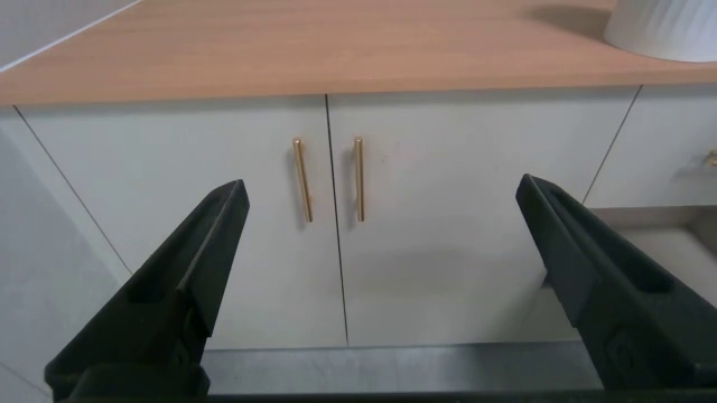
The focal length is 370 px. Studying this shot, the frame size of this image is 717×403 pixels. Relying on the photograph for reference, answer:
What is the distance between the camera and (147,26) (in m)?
0.555

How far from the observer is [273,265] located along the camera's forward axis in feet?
2.043

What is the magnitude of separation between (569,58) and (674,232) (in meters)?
0.562

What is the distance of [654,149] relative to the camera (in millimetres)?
496

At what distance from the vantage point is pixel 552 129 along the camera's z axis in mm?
467

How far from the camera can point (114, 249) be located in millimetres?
584

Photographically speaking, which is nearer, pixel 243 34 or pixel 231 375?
pixel 243 34

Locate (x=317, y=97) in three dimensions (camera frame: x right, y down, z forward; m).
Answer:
(-0.046, -0.127, 0.426)

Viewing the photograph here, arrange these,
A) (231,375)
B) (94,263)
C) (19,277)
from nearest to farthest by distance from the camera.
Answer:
1. (19,277)
2. (94,263)
3. (231,375)

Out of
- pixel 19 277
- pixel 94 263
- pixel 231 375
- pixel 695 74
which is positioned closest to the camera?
pixel 695 74

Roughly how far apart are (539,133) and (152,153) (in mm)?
501

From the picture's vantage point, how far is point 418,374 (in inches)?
34.50

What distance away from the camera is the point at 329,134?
462mm

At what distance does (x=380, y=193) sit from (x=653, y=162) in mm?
391

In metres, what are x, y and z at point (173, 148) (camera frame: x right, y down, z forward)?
(-0.236, -0.076, 0.466)

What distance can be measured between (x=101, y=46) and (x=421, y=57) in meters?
0.419

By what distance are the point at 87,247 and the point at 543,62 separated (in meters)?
0.719

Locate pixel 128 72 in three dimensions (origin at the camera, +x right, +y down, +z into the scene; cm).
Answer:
(-25.8, -15.2, 40.7)

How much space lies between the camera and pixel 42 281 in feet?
1.668

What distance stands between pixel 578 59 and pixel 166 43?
0.528 m

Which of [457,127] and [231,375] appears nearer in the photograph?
[457,127]

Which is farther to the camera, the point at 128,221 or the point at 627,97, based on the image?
the point at 128,221

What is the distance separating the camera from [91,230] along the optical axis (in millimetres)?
564
